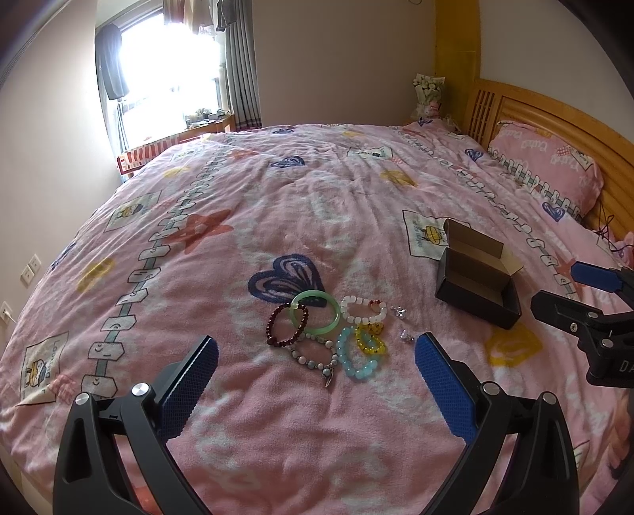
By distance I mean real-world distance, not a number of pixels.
[request] How far from point (365, 367) is point (134, 401)?
[reply] 27.4 cm
[request] Find the distance between point (219, 82) and the camera.
[reply] 177.9 cm
[request] From the viewpoint of this shot, is point (438, 81) under 50 cm away? (yes/no)
[reply] no
[request] Point (335, 375) is how far from the camera?
[reply] 28.5 cm
[request] Next, the distance between point (178, 184) and point (428, 342).
[reply] 85.8 cm
